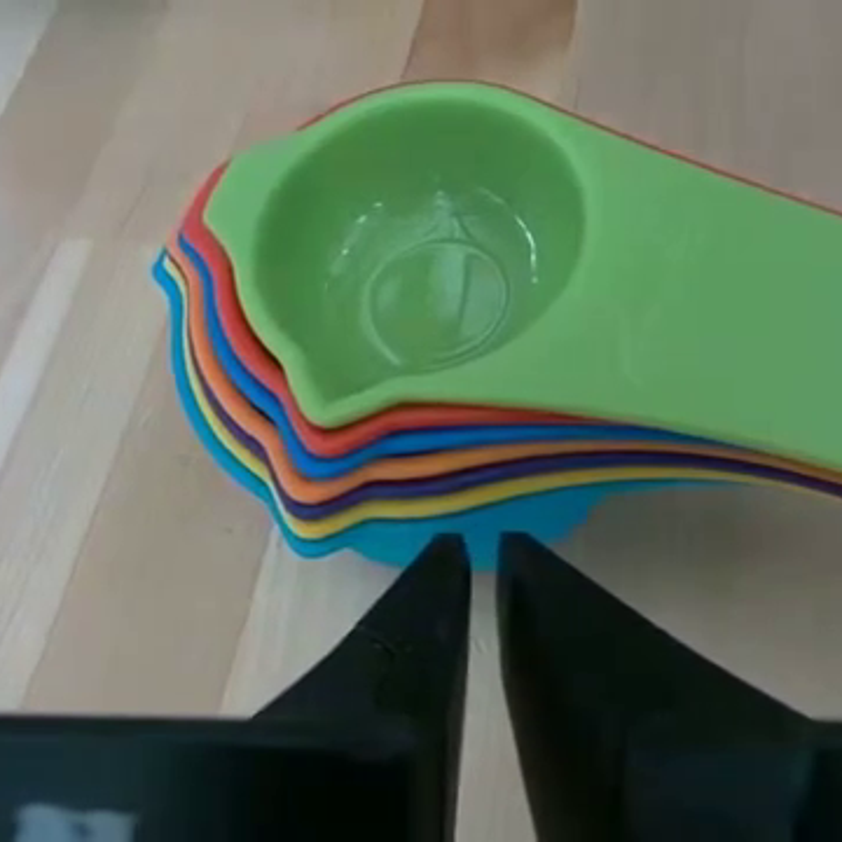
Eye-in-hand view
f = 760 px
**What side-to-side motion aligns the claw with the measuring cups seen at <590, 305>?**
14 millimeters right.

